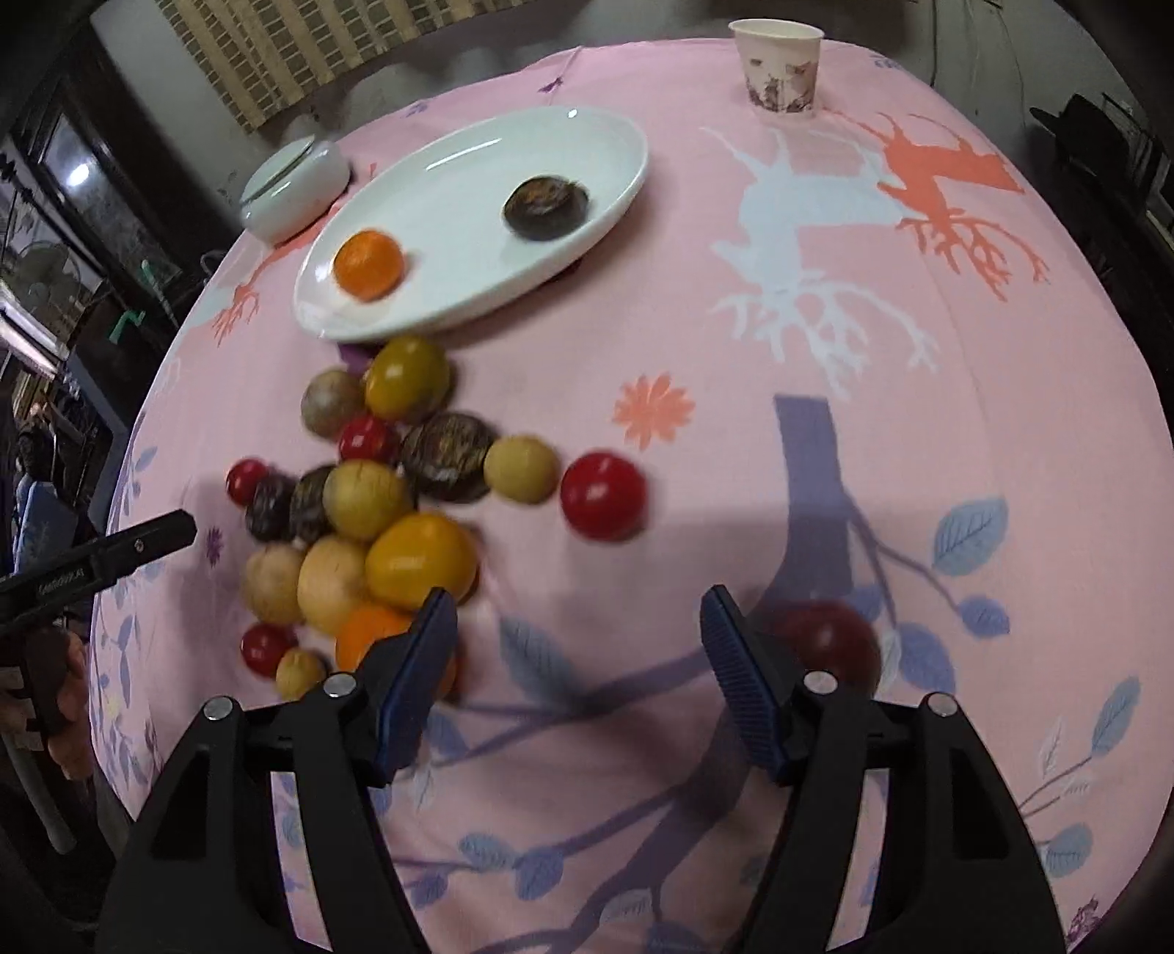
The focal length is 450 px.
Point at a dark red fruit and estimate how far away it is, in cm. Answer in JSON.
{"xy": [605, 492], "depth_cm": 14.9}
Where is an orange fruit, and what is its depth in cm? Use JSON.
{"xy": [368, 263], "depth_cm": 22.8}
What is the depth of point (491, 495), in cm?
18.5
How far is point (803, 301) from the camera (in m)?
0.180
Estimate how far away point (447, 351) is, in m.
0.223
